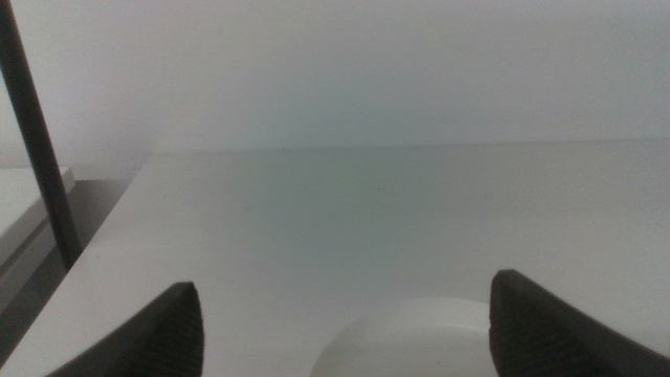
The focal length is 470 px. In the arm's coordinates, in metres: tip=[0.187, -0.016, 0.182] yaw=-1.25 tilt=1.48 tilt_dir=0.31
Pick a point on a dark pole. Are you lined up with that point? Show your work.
Dark pole: pixel (38, 136)
Where the gripper would land, going straight down: below the picture
Gap right in the picture ≈ -0.260 m
Gap up in the picture ≈ 0.303 m
Picture right, in the arm's axes = (cos(yaw), sin(yaw)) = (cos(-1.25), sin(-1.25)) = (0.315, -0.949)
Picture up, in the arm's axes = (-sin(yaw), cos(yaw)) = (0.949, 0.315)
Move = gap right × picture right + gap up × picture up = -0.260 × (0.315, -0.949) + 0.303 × (0.949, 0.315) = (0.206, 0.342) m
Target = tip + move = (0.187, -0.016) + (0.206, 0.342) = (0.393, 0.326) m
Length of the move = √(0.206² + 0.342²) = 0.399 m
Lined up (within 0.02 m)? 0.399 ≥ 0.02, so no
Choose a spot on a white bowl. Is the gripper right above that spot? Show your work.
White bowl: pixel (420, 335)
Where the gripper would land, going straight down: below the picture
Gap right in the picture ≈ 0.067 m
Gap up in the picture ≈ 0.177 m
Picture right, in the arm's axes = (cos(yaw), sin(yaw)) = (cos(-1.25), sin(-1.25)) = (0.315, -0.949)
Picture up, in the arm's axes = (-sin(yaw), cos(yaw)) = (0.949, 0.315)
Move = gap right × picture right + gap up × picture up = 0.067 × (0.315, -0.949) + 0.177 × (0.949, 0.315) = (0.189, -0.008) m
Target = tip + move = (0.187, -0.016) + (0.189, -0.008) = (0.376, -0.024) m
Length of the move = √(0.189² + (-0.008)²) = 0.189 m
Lined up (within 0.02 m)? 0.189 ≥ 0.02, so no
